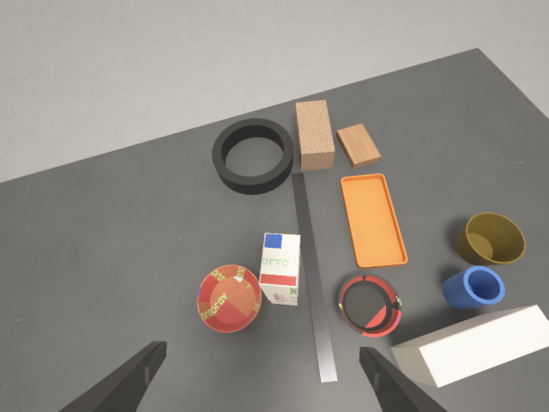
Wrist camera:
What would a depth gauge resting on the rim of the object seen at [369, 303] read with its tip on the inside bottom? Approx. 1.8 cm
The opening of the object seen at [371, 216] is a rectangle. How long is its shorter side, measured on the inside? Approx. 4.7 cm
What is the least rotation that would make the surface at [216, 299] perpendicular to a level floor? Approx. 90°
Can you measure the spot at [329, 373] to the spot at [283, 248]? Approx. 13.1 cm
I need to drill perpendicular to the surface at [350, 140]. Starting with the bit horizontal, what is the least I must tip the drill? Approx. 90°
